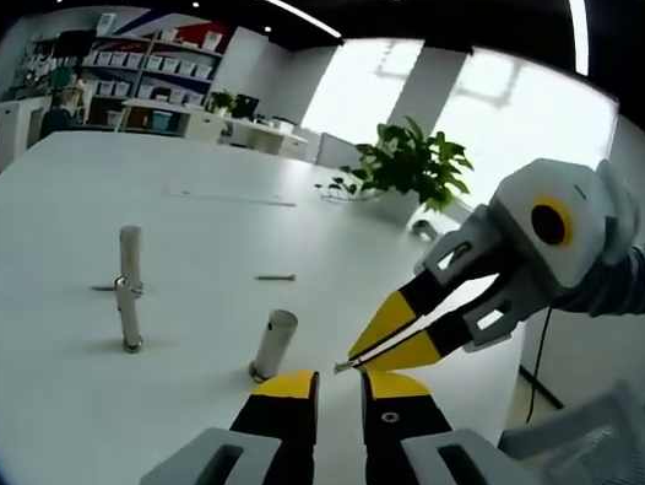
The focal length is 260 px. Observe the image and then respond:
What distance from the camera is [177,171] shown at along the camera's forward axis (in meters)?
0.524

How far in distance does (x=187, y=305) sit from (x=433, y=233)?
2.670ft

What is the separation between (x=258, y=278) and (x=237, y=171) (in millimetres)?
498

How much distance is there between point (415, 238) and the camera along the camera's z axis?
2.618 ft

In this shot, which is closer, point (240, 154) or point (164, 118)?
point (240, 154)

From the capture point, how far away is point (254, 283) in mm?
292

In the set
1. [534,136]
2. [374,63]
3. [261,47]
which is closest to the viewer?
[534,136]

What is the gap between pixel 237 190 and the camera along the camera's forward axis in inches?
21.65

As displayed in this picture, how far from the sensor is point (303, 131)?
4165 mm

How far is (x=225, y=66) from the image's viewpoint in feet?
13.778

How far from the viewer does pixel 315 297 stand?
31.5 centimetres

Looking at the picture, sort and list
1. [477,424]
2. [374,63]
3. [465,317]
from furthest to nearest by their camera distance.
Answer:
1. [374,63]
2. [477,424]
3. [465,317]

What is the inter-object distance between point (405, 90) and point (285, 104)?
296.0 centimetres

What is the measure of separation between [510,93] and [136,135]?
3098 millimetres

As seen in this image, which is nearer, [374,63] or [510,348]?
[510,348]

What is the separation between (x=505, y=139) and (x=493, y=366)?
257.9 cm

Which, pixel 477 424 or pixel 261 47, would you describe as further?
pixel 261 47

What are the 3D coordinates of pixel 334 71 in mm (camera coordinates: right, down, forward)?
(175, -3088, 3970)

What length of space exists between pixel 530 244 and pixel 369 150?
2.514 ft

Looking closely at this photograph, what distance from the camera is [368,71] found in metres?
3.378

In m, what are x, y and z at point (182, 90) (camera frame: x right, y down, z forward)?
(-2.690, -2.931, 3.812)

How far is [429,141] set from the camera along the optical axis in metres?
0.801

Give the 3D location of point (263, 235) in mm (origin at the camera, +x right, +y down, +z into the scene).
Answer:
(-95, -12, 409)
